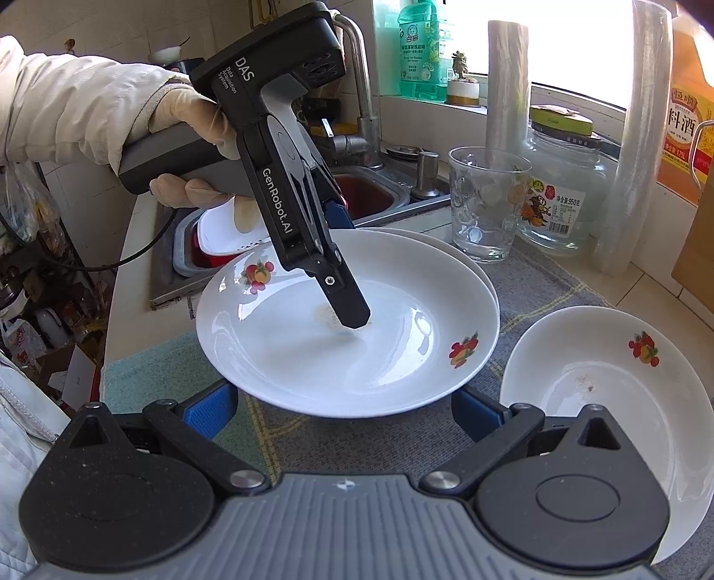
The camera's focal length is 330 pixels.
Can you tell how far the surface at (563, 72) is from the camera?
36.8 centimeters
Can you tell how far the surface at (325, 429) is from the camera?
18.5 centimeters
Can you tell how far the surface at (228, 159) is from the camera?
18.3 centimeters
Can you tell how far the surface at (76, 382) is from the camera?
91.5 centimeters
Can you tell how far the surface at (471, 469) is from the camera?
5.9 centimeters
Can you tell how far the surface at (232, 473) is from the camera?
5.8 centimeters
